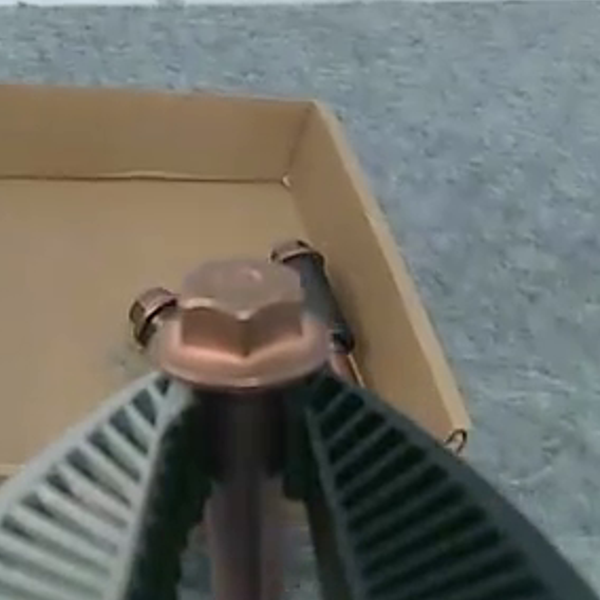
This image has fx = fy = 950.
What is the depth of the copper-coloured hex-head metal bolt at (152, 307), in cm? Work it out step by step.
True size ~ 1.7 cm
Endpoints: (132, 335), (165, 289)
Size in pixels = sqrt((165 - 132)**2 + (335 - 289)**2) = 57 px
Distance from the camera = focal length * true size / size in pixels = 950 * 1.7 / 57 = 28.3 cm
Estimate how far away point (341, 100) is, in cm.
44.0
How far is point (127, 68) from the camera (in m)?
0.42
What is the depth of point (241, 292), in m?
0.11
